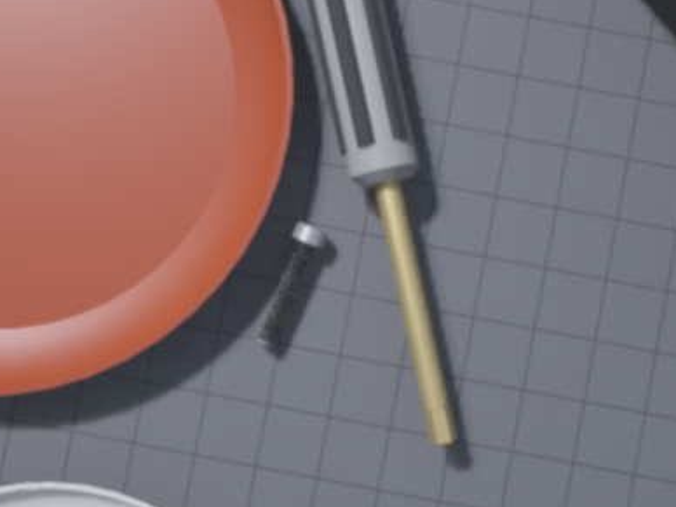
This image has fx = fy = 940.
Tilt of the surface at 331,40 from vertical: 38°
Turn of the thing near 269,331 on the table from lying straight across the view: 67°
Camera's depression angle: 88°
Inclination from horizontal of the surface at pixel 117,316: 27°
